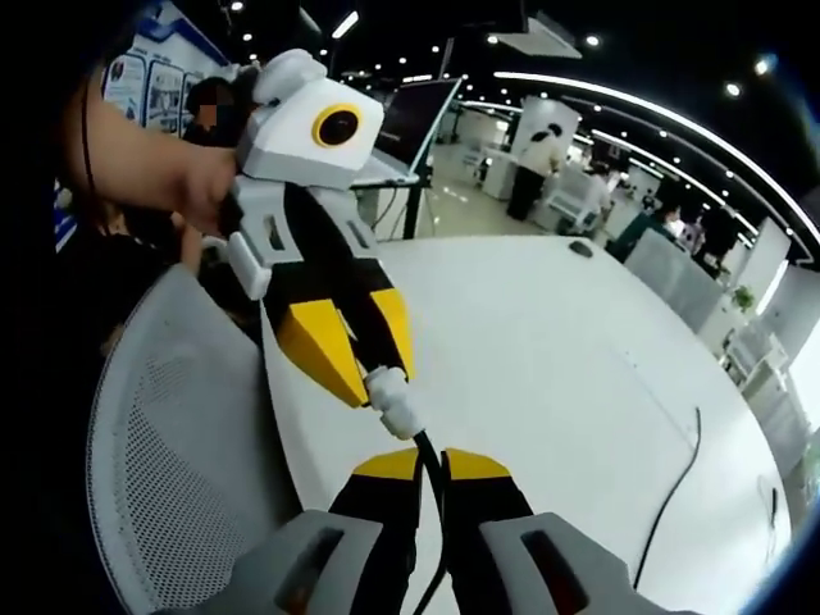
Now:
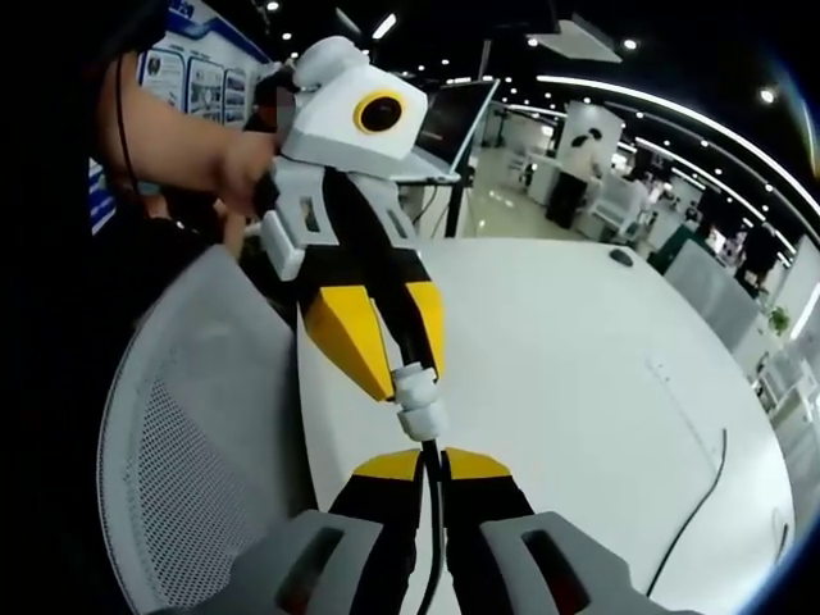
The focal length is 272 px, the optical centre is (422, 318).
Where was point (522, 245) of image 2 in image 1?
[481, 242]
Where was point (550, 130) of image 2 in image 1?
[505, 124]
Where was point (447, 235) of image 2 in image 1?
[406, 236]
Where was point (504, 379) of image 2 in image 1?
[473, 377]
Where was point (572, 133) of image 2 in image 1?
[528, 128]
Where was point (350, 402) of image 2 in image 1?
[324, 413]
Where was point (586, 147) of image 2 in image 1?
[546, 143]
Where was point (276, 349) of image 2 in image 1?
[244, 365]
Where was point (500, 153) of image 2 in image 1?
[454, 149]
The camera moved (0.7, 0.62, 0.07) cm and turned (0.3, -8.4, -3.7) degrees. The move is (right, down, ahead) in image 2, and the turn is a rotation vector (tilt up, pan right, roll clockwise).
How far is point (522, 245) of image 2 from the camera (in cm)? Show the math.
In image 1: (481, 242)
Lens distortion: small
With the camera's turn undone = (481, 242) rotated by (-0.3, 8.4, 3.7) degrees = (529, 246)
Shift in x = 529 − 522 = 7 px, too small to triangulate
Estimated depth ≈ 65.3 cm
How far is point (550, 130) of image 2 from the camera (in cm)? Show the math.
In image 1: (505, 124)
Lens distortion: too large to triangulate
Estimated depth ≈ 401.1 cm
